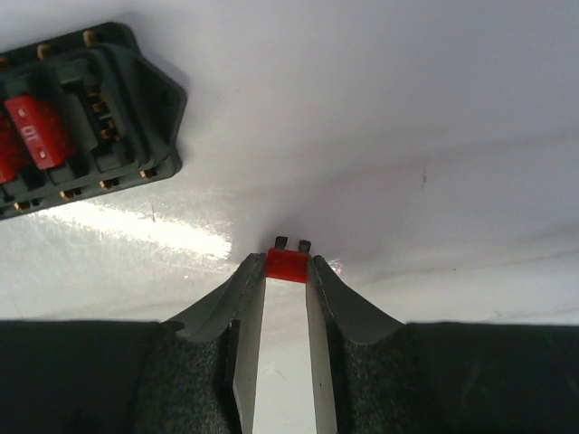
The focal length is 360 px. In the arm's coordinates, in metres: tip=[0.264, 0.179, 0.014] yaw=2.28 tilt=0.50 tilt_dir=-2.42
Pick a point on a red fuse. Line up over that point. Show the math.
Red fuse: at (37, 121)
Where the gripper would land: (278, 262)
Offset right in the image ≈ -0.061 m
Offset up in the image ≈ 0.061 m
Image right, in the arm's axes = (cos(yaw), sin(yaw)) = (cos(2.28), sin(2.28)) = (-0.651, 0.759)
Image up, in the arm's axes = (-sin(yaw), cos(yaw)) = (-0.759, -0.651)
Move = offset right · image right + offset up · image up = -0.061 · (-0.651, 0.759) + 0.061 · (-0.759, -0.651) = (-0.007, -0.086) m
New position = tip + move = (0.264, 0.179) + (-0.007, -0.086) = (0.257, 0.093) m
Distance to move = √((-0.007)² + (-0.086)²) = 0.086 m
Already lined up (within 0.02 m)? 0.086 ≥ 0.02, so no
